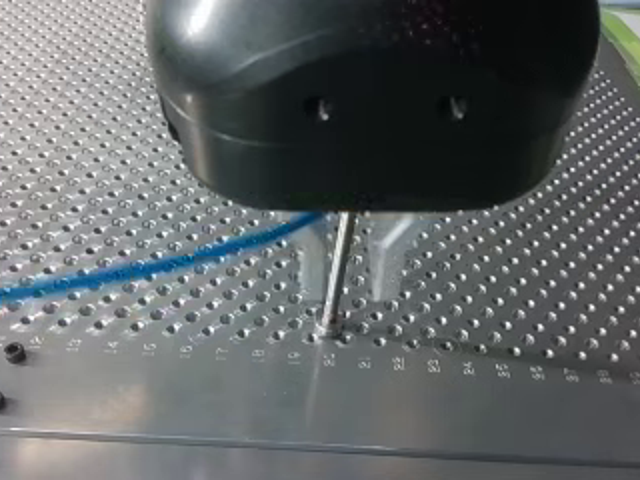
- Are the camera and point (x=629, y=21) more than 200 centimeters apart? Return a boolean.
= False
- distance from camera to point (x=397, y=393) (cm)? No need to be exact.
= 33
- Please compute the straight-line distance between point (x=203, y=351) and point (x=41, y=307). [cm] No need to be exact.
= 10
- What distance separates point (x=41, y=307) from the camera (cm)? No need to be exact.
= 34
